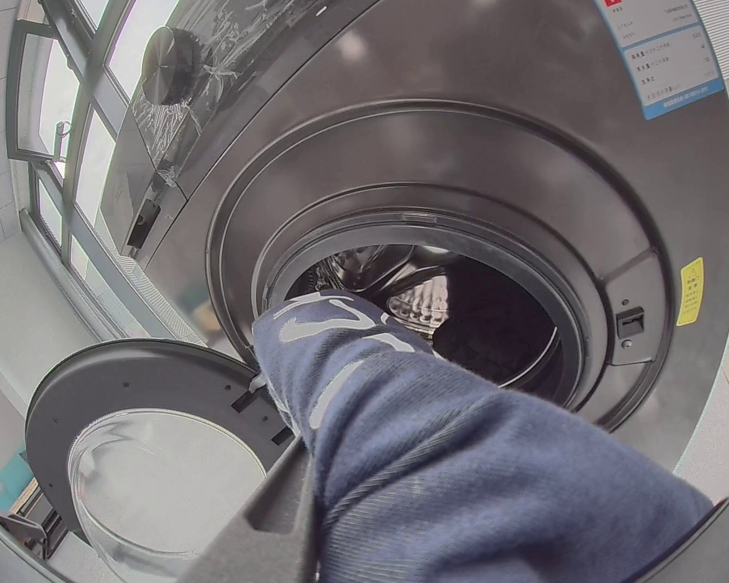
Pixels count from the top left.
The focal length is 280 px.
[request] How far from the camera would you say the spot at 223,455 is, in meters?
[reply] 0.296
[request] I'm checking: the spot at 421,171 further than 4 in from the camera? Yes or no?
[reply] yes
